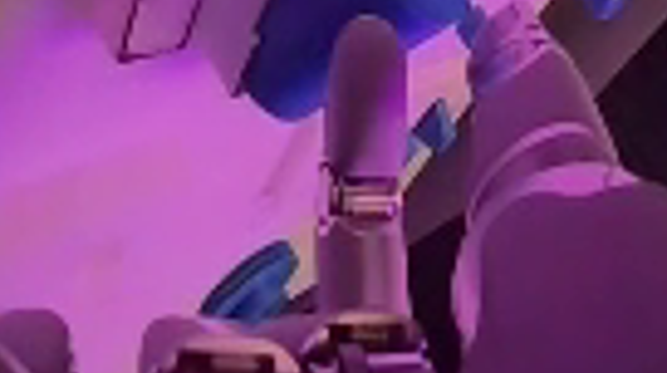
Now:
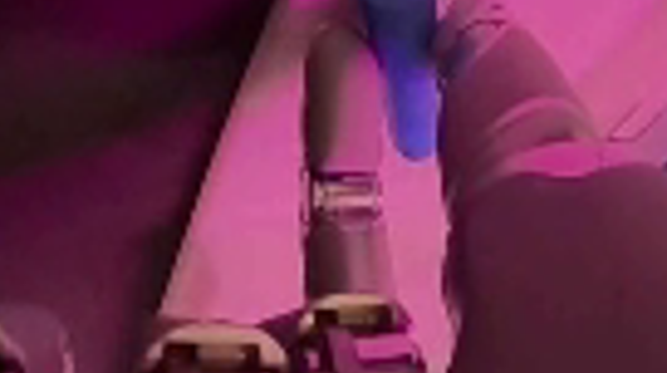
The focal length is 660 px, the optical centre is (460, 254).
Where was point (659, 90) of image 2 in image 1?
out of view
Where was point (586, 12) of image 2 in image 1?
out of view
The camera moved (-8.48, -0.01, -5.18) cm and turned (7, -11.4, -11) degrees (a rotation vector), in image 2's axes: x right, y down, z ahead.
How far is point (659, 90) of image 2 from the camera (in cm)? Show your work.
Same point in image 1: out of view, so can't triangulate
Depth ≈ 18.6 cm
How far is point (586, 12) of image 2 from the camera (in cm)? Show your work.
Same point in image 1: out of view, so can't triangulate
Depth ≈ 16.2 cm
